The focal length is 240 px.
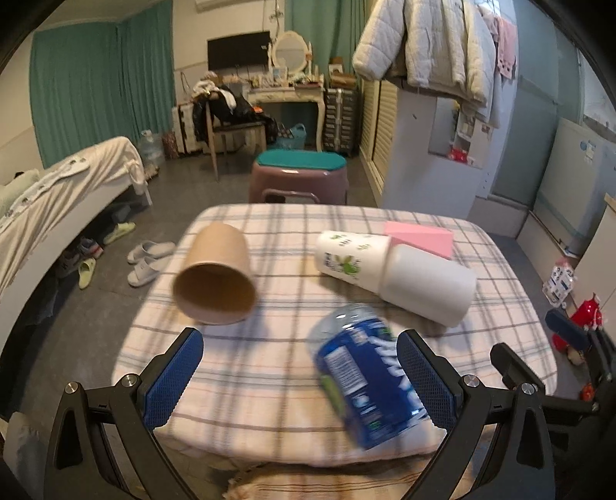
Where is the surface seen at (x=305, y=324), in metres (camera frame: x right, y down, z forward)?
(0.007, 0.066, 0.251)

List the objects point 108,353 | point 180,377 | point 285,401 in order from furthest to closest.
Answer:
point 108,353, point 285,401, point 180,377

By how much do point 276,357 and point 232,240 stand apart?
130 mm

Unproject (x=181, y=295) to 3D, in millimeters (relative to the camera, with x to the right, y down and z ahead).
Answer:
(-124, 35, 229)

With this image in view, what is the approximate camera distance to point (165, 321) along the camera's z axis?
24.5 cm

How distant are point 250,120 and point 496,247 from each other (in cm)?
173.0

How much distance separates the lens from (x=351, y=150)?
2141 millimetres

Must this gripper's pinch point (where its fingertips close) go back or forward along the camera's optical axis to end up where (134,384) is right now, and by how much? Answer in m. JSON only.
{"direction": "back", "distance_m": 0.071}

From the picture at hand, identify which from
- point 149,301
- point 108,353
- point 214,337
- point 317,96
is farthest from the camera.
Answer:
point 317,96

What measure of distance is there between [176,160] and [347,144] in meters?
1.945

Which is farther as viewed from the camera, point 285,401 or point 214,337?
point 214,337

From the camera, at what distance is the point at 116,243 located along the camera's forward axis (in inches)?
46.85

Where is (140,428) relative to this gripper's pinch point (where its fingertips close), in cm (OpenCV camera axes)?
(-4.3, 1.1, -8.9)

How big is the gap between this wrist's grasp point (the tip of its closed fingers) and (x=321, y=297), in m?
0.150

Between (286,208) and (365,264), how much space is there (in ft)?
0.737

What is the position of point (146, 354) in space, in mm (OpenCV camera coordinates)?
(-171, 102, 211)

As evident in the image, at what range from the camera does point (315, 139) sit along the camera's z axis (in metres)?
2.216

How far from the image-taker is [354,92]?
5.735 ft

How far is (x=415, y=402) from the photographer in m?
0.122

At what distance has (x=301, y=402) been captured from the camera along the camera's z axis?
0.614ft

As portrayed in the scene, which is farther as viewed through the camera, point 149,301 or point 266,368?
point 149,301

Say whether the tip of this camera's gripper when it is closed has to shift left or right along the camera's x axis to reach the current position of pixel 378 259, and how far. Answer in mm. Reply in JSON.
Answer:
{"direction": "right", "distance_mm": 83}

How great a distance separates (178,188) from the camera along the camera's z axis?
5.695 feet

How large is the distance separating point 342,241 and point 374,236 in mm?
37

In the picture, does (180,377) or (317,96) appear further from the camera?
(317,96)

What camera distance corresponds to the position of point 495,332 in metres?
0.222

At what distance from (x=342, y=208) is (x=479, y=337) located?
31.7cm
